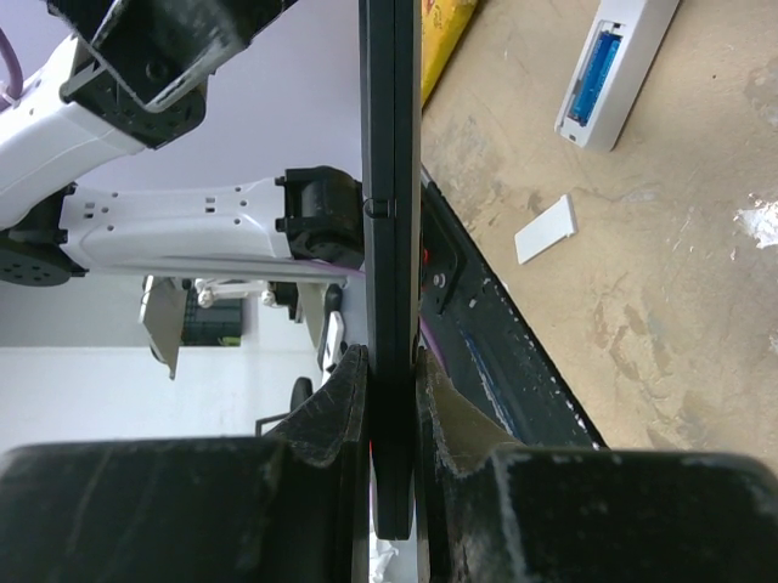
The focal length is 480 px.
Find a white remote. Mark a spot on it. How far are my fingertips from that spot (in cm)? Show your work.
Where the fingertips would meet: at (394, 356), depth ~ 14.9 cm
White remote: at (614, 68), depth ~ 24.0 cm
Forward = object depth - fingertip depth = 24.0 - 14.9 = 9.1 cm
Right of the fingertips ~ 11.1 cm
Down from the fingertips ~ -13.5 cm
Distance = sqrt(forward**2 + right**2 + down**2) = sqrt(9.1**2 + 11.1**2 + (-13.5)**2) = 19.7 cm
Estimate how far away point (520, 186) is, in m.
0.35
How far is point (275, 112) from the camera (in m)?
0.67
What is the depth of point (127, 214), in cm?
41.5
